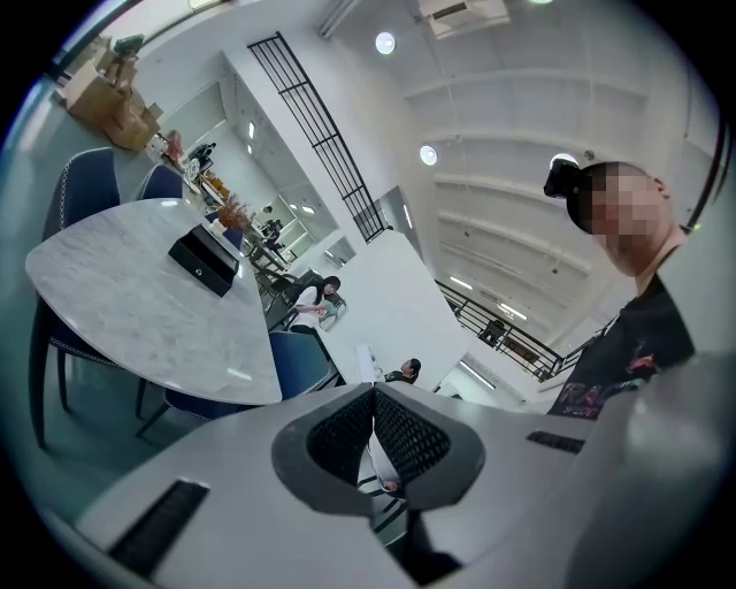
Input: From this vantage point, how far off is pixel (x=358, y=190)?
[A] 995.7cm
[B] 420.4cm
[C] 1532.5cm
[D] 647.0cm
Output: B
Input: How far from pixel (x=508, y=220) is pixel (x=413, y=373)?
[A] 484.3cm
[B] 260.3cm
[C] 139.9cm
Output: A
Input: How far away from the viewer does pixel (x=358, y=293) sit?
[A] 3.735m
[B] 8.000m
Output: A
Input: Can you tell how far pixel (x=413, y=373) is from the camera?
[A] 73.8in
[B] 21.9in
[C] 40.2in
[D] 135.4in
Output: A
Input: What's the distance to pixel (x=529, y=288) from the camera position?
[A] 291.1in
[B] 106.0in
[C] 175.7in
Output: C
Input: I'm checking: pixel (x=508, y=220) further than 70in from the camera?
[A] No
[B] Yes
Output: B
